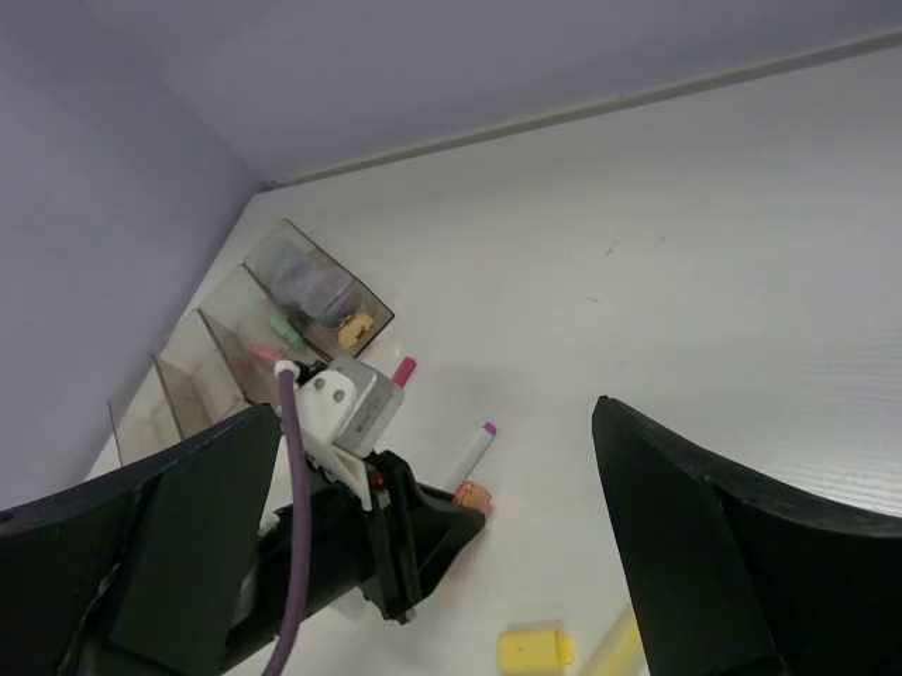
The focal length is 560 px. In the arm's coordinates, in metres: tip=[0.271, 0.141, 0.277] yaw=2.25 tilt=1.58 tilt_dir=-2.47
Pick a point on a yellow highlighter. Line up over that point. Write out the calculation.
Yellow highlighter: at (533, 651)
Going straight down, the gripper lands at: (666, 622)
Offset right in the image ≈ -0.077 m
Offset up in the image ≈ -0.009 m
Image right, in the arm's axes = (cos(yaw), sin(yaw)) = (cos(2.25), sin(2.25)) = (-0.628, 0.778)
Image up, in the arm's axes = (-sin(yaw), cos(yaw)) = (-0.778, -0.628)
Move = offset right × image right + offset up × image up = -0.077 × (-0.628, 0.778) + (-0.009) × (-0.778, -0.628) = (0.055, -0.054) m
Goal = tip + move = (0.271, 0.141) + (0.055, -0.054) = (0.326, 0.087) m
Distance to move = √(0.055² + (-0.054)²) = 0.077 m
Lined up before moving (within 0.02 m)? 0.077 ≥ 0.02, so no
